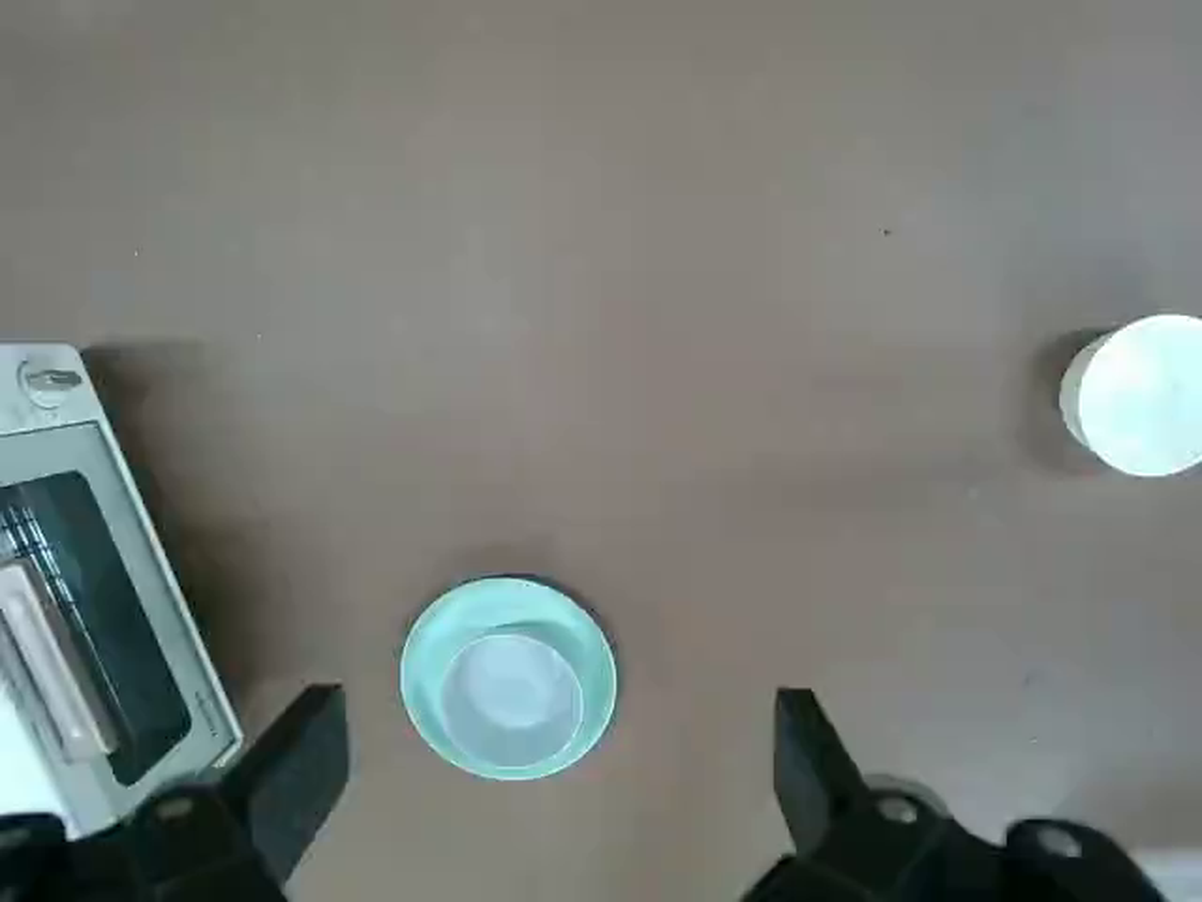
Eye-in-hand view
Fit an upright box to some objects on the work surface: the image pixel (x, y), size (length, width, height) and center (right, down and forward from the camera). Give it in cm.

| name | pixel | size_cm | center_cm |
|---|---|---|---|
| turquoise bowl | [477, 607] | [18.6, 17.8, 1.6] | [-8.1, 19.6, 63.2] |

